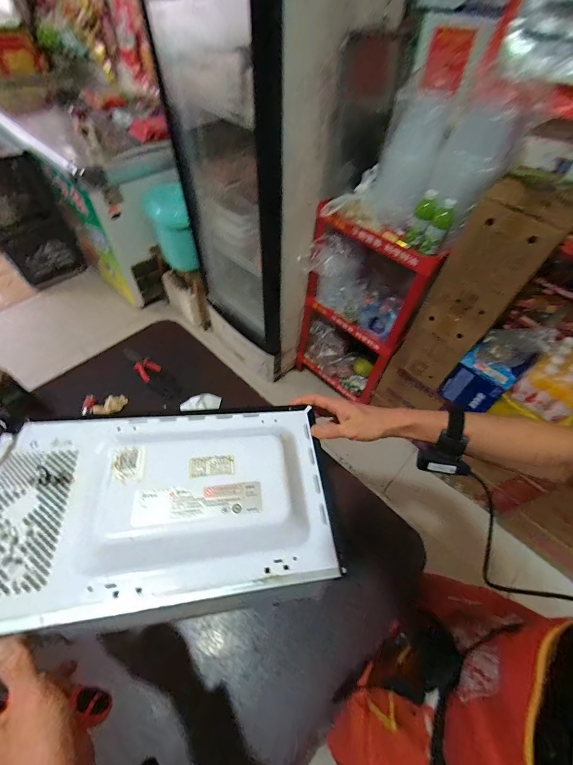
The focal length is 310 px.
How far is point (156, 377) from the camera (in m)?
0.830
